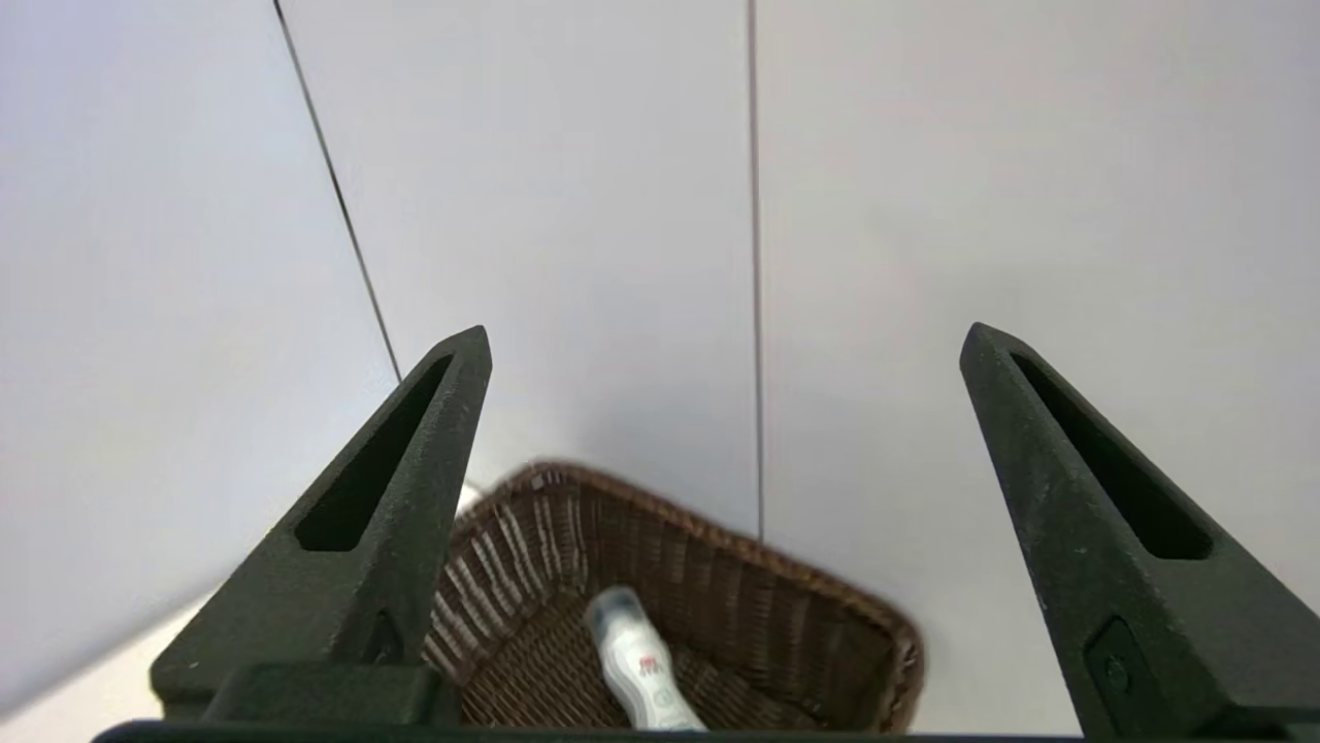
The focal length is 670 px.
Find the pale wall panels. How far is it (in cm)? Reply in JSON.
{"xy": [866, 207], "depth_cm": 27.4}
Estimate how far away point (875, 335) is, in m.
0.301
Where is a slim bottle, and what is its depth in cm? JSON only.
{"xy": [645, 661], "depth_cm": 40.7}
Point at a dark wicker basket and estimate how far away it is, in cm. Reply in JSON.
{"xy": [763, 609], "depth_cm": 41.3}
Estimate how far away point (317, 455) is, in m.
0.597
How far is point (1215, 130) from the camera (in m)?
0.196
